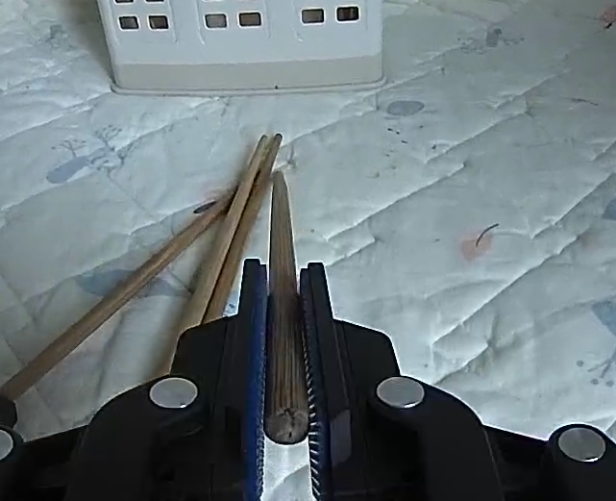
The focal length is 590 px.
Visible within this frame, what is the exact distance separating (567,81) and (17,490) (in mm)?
402

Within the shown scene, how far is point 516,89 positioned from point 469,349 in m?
0.219

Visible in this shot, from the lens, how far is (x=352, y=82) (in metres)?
0.381

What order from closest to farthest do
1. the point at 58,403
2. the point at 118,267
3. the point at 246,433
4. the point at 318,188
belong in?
the point at 246,433, the point at 58,403, the point at 118,267, the point at 318,188

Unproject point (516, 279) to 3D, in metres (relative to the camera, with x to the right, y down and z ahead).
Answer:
(0.091, 0.015, 0.249)

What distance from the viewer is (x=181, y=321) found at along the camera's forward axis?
0.242m

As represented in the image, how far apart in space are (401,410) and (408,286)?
0.557 ft

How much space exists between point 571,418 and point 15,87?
1.395 ft

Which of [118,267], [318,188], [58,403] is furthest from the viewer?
[318,188]

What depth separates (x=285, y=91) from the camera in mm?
378

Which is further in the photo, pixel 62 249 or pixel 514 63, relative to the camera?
pixel 514 63

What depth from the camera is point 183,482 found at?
7.6 cm

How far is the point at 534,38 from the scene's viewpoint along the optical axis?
425 mm

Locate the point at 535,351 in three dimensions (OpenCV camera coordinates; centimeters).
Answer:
(8.8, 4.2, 21.9)

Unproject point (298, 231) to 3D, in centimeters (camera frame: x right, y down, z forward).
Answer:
(-0.5, -0.9, 28.1)

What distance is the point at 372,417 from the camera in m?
0.086

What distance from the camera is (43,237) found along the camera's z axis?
0.926ft

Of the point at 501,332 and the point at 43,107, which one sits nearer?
the point at 501,332

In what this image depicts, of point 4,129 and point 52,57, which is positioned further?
point 52,57

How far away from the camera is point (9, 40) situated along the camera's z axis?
0.477 m

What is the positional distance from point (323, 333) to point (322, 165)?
0.224 meters

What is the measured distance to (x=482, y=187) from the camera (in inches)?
11.65

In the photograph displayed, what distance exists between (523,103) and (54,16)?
1.420 ft
